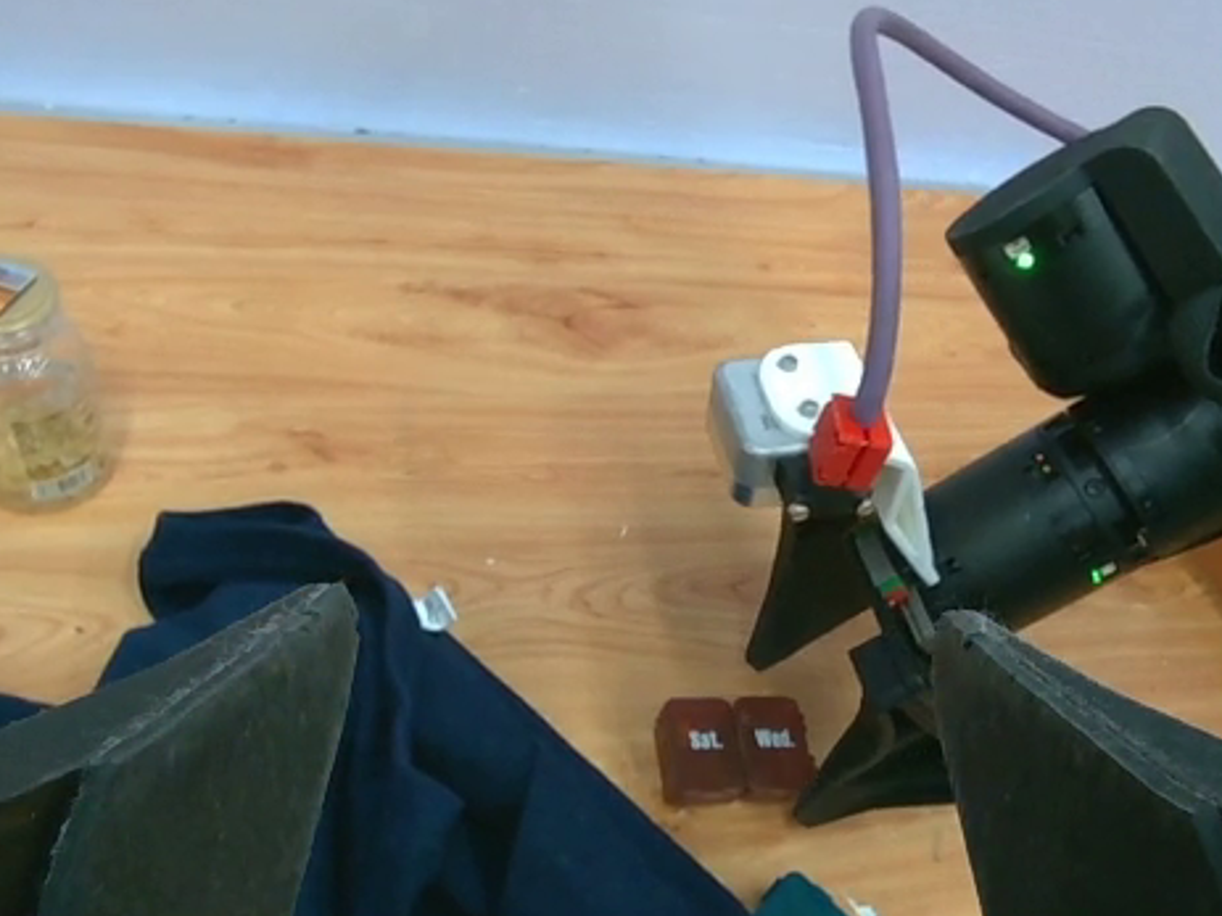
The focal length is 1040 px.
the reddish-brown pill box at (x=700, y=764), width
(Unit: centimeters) 3.0 cm
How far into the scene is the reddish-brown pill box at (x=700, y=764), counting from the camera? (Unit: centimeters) 38.6 cm
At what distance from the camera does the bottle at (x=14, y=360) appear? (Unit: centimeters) 36.2 cm
